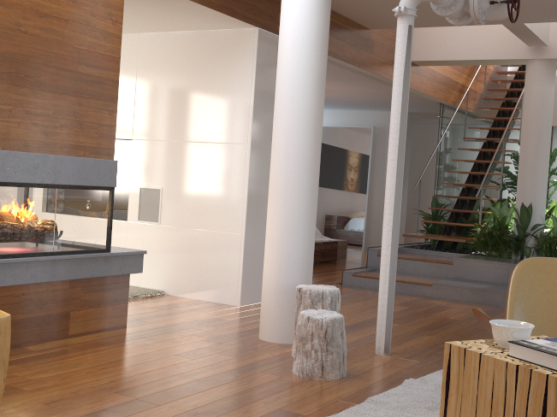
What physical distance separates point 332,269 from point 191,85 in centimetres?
371

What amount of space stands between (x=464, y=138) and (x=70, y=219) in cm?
706

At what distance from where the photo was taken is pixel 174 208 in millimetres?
6593

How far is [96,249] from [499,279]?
4.46 m

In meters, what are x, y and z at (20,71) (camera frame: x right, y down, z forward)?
(-1.40, -0.75, 4.24)

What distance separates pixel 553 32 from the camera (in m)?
7.99

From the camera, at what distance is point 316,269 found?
9310 mm

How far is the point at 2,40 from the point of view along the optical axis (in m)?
4.13

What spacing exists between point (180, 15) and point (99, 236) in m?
2.03

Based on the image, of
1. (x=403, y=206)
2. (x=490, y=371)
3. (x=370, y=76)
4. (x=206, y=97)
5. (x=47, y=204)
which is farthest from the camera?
(x=403, y=206)

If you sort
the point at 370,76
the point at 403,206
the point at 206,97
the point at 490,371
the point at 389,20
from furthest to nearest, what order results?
the point at 403,206 → the point at 370,76 → the point at 389,20 → the point at 206,97 → the point at 490,371

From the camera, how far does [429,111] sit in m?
12.0

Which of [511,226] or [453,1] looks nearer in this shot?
[453,1]

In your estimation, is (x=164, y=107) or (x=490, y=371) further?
(x=164, y=107)

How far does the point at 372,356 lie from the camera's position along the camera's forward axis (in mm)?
4634

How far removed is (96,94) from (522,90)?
794 centimetres

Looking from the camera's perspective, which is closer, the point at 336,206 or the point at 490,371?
the point at 490,371

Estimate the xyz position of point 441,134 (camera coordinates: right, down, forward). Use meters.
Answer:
(2.25, -1.02, 10.32)

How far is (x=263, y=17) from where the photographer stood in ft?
20.3

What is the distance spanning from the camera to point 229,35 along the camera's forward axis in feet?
20.7

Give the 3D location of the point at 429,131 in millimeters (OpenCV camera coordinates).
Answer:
(2714, -1389, 13440)

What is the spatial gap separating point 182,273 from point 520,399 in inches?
179

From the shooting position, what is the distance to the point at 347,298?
702 cm
